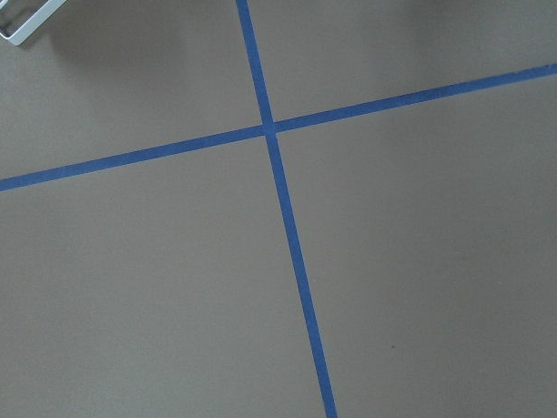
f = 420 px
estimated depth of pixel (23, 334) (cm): 37.3
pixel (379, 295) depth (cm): 38.2
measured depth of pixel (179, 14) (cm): 37.7
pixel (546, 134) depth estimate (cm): 38.6
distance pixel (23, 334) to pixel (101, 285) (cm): 8.1
